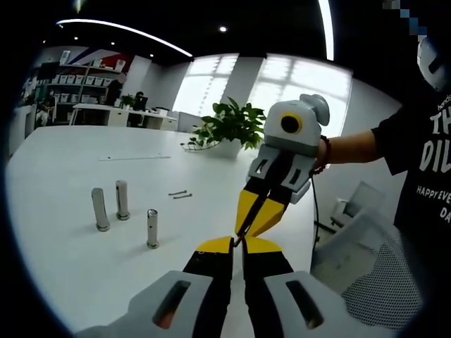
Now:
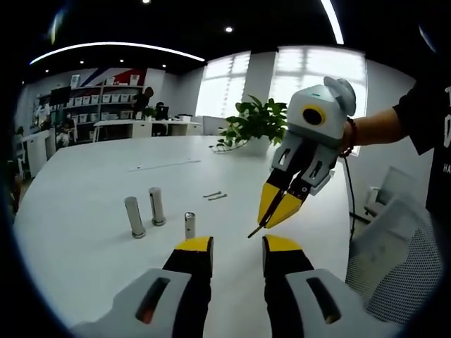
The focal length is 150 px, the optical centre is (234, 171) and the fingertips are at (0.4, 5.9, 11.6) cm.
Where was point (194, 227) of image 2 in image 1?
[156, 224]
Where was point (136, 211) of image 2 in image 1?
[101, 203]
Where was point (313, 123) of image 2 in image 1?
[291, 131]
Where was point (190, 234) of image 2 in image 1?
[152, 232]
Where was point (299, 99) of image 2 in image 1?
[280, 109]
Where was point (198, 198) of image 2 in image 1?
[163, 195]
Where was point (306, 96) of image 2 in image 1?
[286, 106]
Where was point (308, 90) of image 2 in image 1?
[289, 102]
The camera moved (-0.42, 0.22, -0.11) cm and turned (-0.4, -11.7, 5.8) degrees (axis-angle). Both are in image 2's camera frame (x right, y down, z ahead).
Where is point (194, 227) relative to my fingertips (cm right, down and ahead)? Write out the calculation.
Same point in image 1: (156, 224)
Lens distortion: too large to triangulate
Estimated depth: about 18.0 cm
Right of the camera: about -5.2 cm
Down from the camera: about 7.2 cm
Offset = (right, down, depth) - fingertips = (-5.2, 7.2, 18.0) - (0.4, 5.9, 11.6) = (-5.6, 1.3, 6.4) cm
If I closed now, would that point be between the fingertips? no
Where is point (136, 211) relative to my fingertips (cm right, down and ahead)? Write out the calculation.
Same point in image 1: (101, 203)
Lens distortion: too large to triangulate
Estimated depth: about 17.2 cm
Right of the camera: about -13.8 cm
Down from the camera: about 5.7 cm
Offset = (right, down, depth) - fingertips = (-13.8, 5.7, 17.2) - (0.4, 5.9, 11.6) = (-14.2, -0.2, 5.6) cm
If I closed now, would that point be between the fingertips? no
